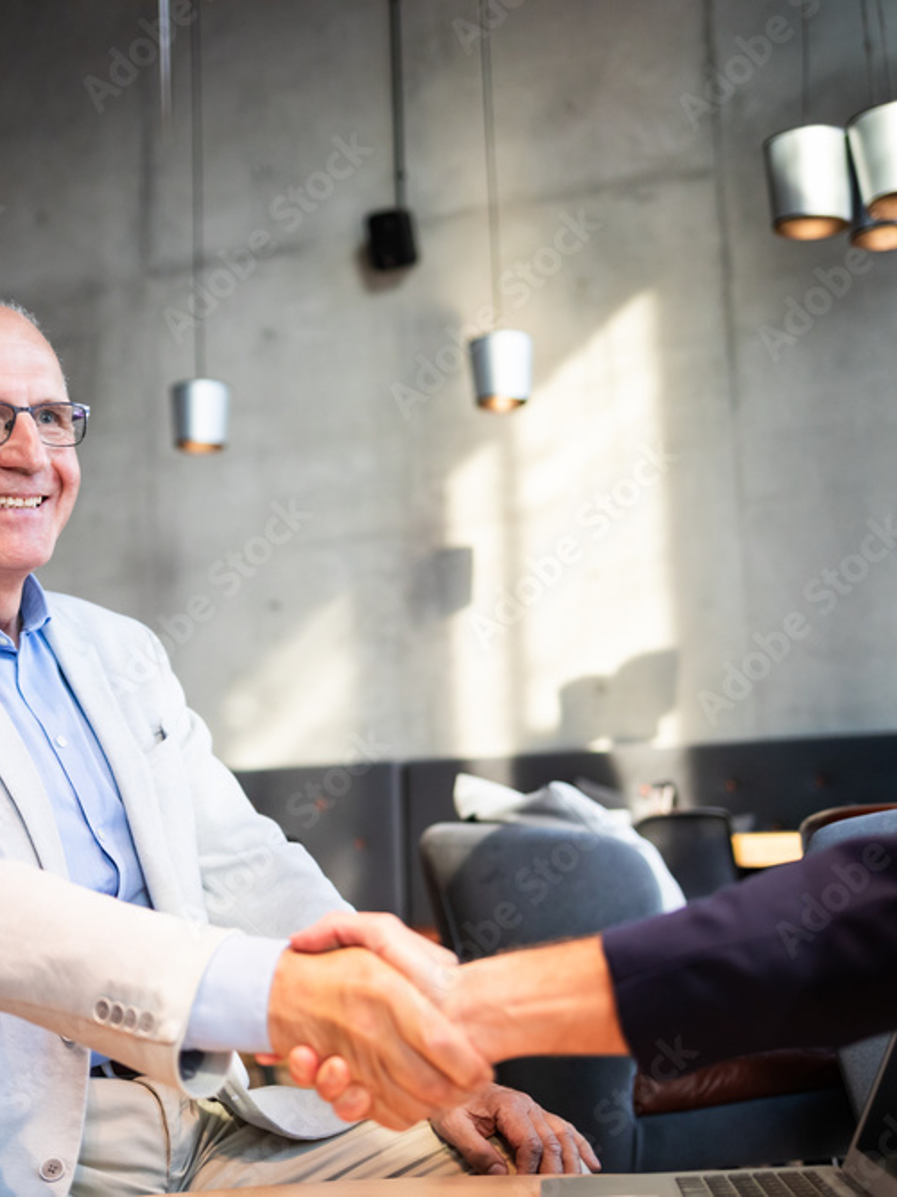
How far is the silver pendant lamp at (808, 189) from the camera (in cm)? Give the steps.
Opposite edges: (808, 124), (808, 241)
Physical span ≈ 32.6 cm
Span in pixels = 241 - 124 = 117 px
Focal length ≈ 1340 px
Depth = focal length × physical span / span in pixels = 1340 × 32.6 / 117 = 373.4 cm
